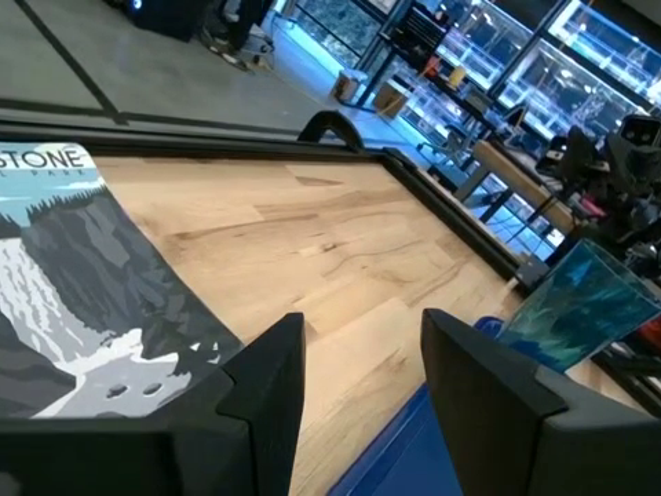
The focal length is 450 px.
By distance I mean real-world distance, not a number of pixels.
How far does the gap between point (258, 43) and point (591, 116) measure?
289.7 centimetres

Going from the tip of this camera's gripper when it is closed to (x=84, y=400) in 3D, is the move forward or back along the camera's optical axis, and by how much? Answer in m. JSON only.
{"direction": "forward", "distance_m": 0.103}

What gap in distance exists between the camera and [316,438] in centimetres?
28.6

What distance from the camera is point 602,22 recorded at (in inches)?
148.53

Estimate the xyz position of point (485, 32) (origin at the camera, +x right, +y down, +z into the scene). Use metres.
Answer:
(1.376, -1.917, 3.992)

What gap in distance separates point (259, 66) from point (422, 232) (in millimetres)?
3617

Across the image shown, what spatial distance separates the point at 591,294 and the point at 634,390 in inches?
15.91

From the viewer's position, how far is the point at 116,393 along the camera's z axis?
223 mm

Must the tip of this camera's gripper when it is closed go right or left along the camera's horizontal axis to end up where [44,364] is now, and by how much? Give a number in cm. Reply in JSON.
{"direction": "left", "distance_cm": 14.9}

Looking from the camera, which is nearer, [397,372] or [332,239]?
[397,372]

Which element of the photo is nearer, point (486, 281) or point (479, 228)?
point (486, 281)

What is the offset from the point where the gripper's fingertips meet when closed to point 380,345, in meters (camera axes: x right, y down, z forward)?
(0.037, 0.068, 0.294)

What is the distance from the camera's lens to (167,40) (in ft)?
10.32

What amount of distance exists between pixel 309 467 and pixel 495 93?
4.37 meters

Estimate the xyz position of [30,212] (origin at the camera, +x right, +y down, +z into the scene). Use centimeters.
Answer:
(-19.0, -2.2, 27.7)

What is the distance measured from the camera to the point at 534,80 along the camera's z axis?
3.94 m

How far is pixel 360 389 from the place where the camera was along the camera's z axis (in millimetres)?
345

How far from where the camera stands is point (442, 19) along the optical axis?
4001mm

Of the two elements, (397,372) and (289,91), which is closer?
(397,372)

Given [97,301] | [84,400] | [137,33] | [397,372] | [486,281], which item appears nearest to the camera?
[84,400]

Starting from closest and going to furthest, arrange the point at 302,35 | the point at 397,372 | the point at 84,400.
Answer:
the point at 84,400
the point at 397,372
the point at 302,35

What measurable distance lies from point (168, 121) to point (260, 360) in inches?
96.58

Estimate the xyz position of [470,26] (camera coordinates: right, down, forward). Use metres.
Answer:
(1.253, -1.984, 4.027)

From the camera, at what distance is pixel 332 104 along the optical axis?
4273mm

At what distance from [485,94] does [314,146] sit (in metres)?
3.89

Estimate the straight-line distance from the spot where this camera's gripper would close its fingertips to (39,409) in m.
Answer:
0.17

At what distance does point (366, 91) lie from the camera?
4.42 m
